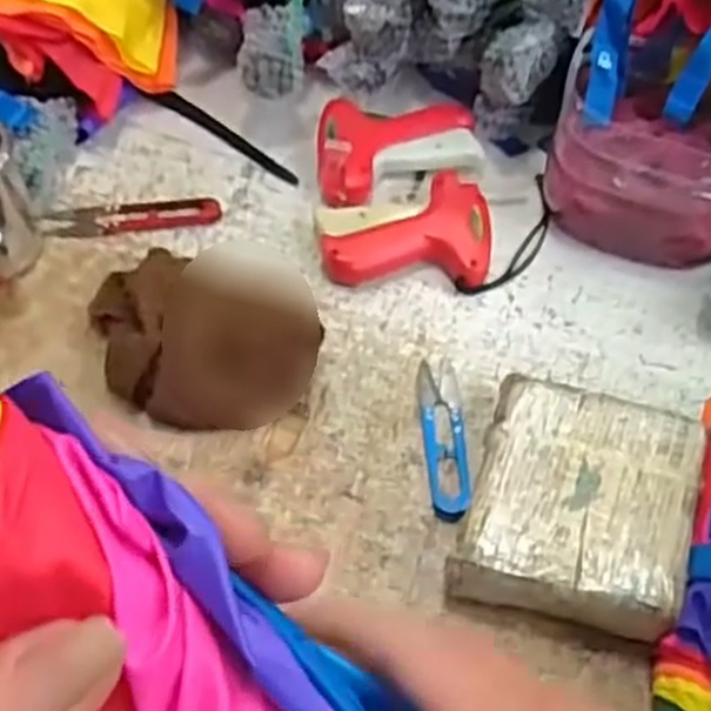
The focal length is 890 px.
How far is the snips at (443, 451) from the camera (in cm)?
54.4
